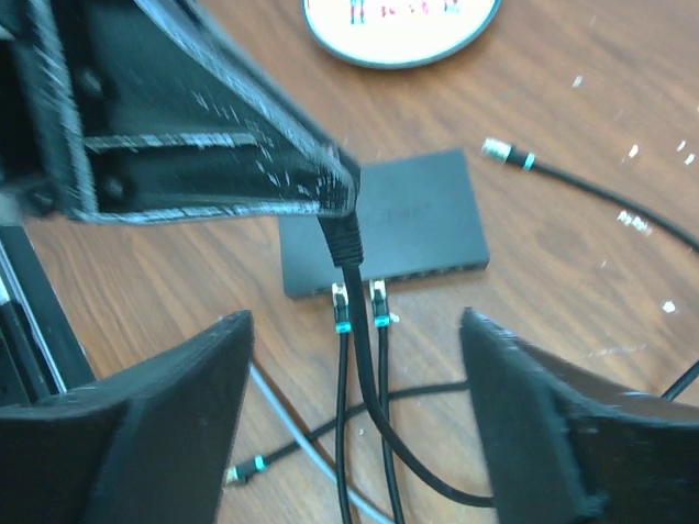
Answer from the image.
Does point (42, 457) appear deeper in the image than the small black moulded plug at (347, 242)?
no
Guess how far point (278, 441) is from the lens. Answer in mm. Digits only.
322
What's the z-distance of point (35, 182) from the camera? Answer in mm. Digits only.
118
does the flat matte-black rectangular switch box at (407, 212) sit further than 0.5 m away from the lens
no
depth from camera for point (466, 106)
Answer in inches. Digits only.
15.5
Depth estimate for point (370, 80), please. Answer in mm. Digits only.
420
